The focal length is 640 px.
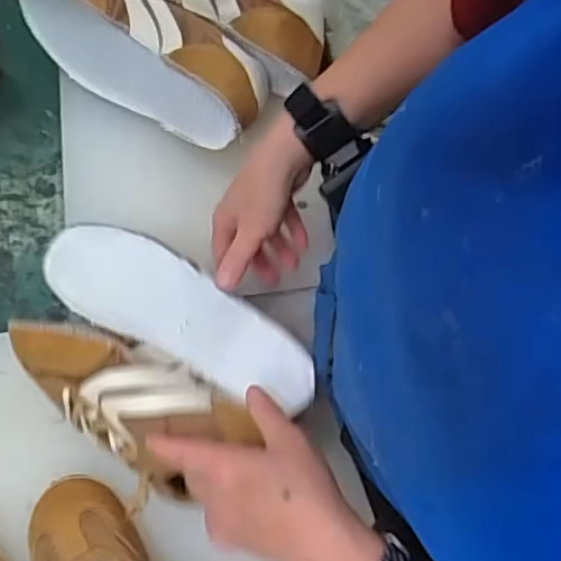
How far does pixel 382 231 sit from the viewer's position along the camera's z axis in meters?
0.275

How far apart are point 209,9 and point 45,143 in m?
0.234

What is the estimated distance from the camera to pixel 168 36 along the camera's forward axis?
0.547m

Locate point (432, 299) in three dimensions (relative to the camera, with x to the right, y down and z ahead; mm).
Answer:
(57, 7, 237)

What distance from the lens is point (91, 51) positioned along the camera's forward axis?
591 mm

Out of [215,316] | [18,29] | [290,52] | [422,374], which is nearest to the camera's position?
[422,374]

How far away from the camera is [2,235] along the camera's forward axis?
0.629 m

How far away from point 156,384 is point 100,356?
5.0cm

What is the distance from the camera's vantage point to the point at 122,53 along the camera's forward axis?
1.883ft

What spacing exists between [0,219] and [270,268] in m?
0.288

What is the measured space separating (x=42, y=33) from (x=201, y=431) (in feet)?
1.401

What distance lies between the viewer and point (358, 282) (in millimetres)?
305

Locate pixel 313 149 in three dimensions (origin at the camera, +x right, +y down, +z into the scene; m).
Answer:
(0.024, -0.095, 0.461)

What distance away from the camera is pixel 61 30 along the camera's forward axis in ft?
1.953

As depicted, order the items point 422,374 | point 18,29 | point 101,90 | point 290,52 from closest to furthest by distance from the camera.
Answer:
point 422,374
point 290,52
point 101,90
point 18,29

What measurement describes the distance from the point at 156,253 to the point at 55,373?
0.404 feet

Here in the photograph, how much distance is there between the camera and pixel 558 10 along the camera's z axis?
0.607 ft

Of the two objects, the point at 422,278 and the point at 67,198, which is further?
the point at 67,198

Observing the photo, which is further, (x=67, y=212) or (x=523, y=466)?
(x=67, y=212)

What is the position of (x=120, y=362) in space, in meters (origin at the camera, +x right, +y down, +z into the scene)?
(-0.116, 0.060, 0.462)

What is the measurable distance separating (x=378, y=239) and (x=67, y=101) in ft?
1.530

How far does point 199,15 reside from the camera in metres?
0.561

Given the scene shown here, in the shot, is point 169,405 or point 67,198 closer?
point 169,405
